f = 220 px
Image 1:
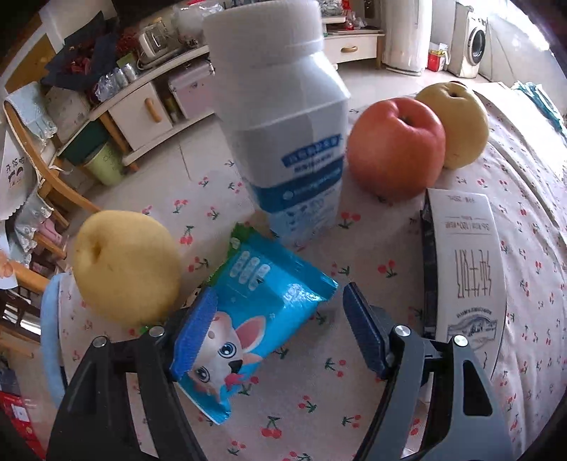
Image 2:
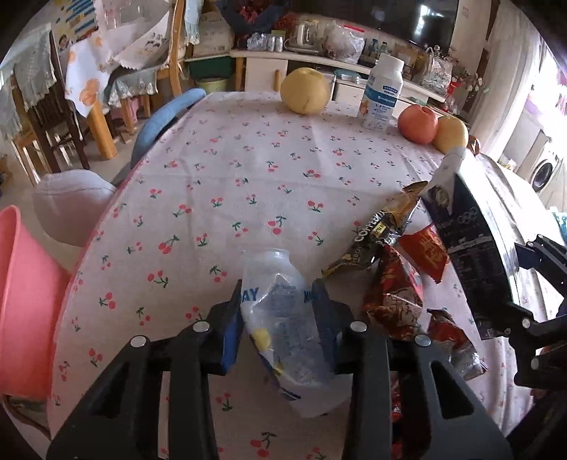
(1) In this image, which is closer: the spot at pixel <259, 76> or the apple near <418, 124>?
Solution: apple near <418, 124>
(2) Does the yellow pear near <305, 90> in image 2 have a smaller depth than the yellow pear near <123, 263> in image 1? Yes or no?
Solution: No
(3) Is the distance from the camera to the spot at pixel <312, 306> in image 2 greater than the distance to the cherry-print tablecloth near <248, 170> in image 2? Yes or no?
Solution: No
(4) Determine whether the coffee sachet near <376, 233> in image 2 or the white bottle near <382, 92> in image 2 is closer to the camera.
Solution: coffee sachet
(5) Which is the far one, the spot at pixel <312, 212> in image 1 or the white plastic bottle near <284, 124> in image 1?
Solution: spot at pixel <312, 212> in image 1
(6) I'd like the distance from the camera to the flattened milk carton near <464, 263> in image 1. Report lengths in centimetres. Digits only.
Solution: 9.3
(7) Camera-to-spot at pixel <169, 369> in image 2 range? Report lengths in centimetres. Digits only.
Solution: 6.1
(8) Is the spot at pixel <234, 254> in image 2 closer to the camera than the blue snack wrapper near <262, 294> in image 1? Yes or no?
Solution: No
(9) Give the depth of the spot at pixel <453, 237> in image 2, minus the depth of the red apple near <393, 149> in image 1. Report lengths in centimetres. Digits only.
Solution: -2.3
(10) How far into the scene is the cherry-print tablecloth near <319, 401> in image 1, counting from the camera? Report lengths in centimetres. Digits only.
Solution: 9.8
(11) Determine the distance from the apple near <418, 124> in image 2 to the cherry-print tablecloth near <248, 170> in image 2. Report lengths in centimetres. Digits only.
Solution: 29.5
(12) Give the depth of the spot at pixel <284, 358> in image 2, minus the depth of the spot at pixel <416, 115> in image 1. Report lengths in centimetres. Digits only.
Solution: -2.6
